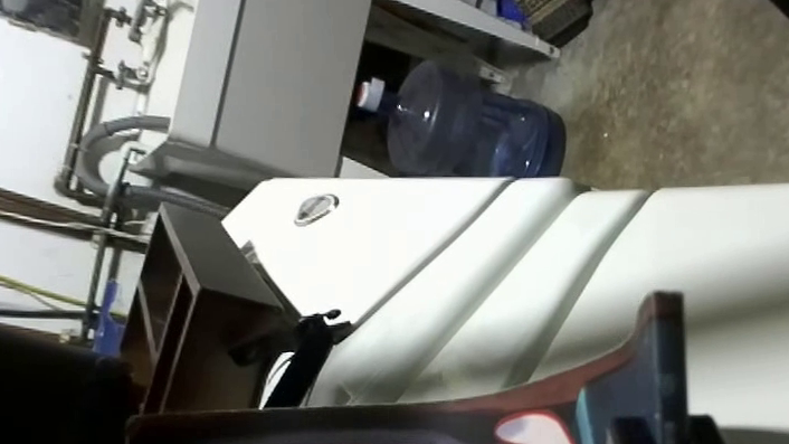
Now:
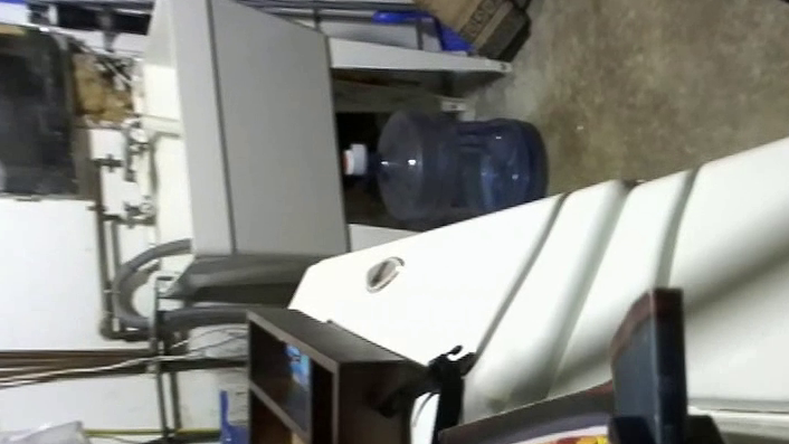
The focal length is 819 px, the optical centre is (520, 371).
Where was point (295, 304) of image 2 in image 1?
[230, 216]
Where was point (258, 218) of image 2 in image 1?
[247, 120]
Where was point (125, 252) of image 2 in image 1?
[107, 112]
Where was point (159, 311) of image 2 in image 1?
[122, 182]
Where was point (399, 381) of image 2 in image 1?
[265, 329]
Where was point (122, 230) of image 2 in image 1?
[110, 89]
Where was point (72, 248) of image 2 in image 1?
[53, 91]
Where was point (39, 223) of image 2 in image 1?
[28, 54]
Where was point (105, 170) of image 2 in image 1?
[113, 22]
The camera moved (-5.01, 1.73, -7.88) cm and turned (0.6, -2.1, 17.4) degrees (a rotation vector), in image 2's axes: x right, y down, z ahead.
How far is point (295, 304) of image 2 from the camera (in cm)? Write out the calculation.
Same point in image 1: (230, 216)
Lens distortion: small
With the camera's turn undone = (230, 216) rotated by (-0.6, 2.1, -17.4) degrees = (232, 315)
Disparity in x = 232 - 295 = -63 px
Pixels from centre = 232 - 520 = -288 px
Depth = (focal length * move right - pixels from centre * move ahead) / disparity = (819 * (-5.01) - (-288) * (-7.88)) / (-63) = (-4103.19 - 2269.44) / (-63) = -6372.63 / (-63) = 101.2 cm
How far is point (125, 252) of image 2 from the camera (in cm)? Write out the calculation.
Same point in image 1: (107, 112)
Lens distortion: small
With the camera's turn undone = (107, 112) rotated by (-0.6, 2.1, -17.4) degrees = (89, 254)
Disparity in x = 89 - 125 = -36 px
Pixels from centre = 89 - 520 = -431 px
Depth = (focal length * move right - pixels from centre * move ahead) / disparity = (819 * (-5.01) - (-431) * (-7.88)) / (-36) = (-4103.19 - 3396.28) / (-36) = -7499.47 / (-36) = 208.3 cm
